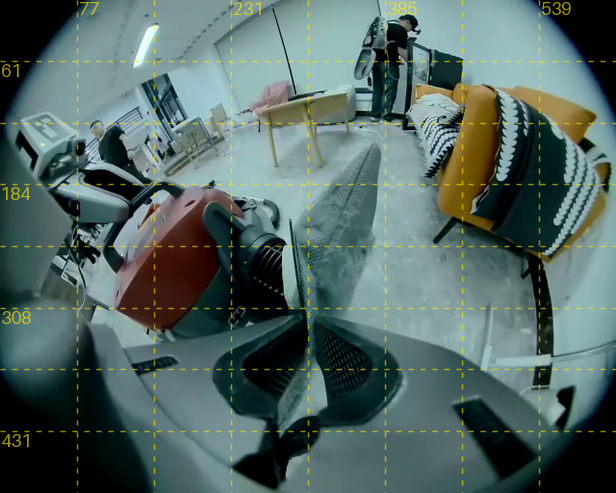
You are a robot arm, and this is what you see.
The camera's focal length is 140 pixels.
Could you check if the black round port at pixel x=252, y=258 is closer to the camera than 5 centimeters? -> No.
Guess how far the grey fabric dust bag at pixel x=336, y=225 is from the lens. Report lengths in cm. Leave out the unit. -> 11.2
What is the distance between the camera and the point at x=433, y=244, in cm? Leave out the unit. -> 48.8
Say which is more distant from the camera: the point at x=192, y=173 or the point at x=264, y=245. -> point at x=192, y=173
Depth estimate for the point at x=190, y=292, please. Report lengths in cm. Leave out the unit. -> 11.8
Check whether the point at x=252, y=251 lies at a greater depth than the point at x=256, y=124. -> No.
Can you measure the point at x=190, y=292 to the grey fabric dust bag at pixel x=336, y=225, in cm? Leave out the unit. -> 15.1
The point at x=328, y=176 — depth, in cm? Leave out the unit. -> 87.9
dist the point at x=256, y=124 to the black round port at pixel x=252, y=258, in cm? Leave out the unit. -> 395.4
